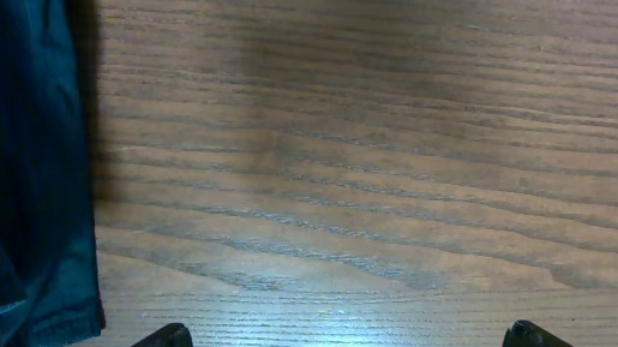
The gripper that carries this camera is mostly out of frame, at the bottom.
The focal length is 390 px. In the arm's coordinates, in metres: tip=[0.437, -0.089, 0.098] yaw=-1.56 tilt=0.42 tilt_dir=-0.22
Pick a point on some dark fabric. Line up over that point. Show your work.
Dark fabric: at (30, 288)
Going straight down, the gripper lands at: (326, 261)
Gap right in the picture ≈ -0.126 m
Gap up in the picture ≈ -0.007 m
Picture right, in the arm's axes = (cos(yaw), sin(yaw)) = (cos(-1.56), sin(-1.56)) = (0.011, -1.000)
Picture up, in the arm's axes = (-sin(yaw), cos(yaw)) = (1.000, 0.011)
Move = gap right · picture right + gap up · picture up = -0.126 · (0.011, -1.000) + (-0.007) · (1.000, 0.011) = (-0.008, 0.126) m
New position = tip + move = (0.437, -0.089) + (-0.008, 0.126) = (0.429, 0.037) m
Distance to move = √((-0.008)² + 0.126²) = 0.126 m
Already lined up (within 0.02 m)? 0.126 ≥ 0.02, so no
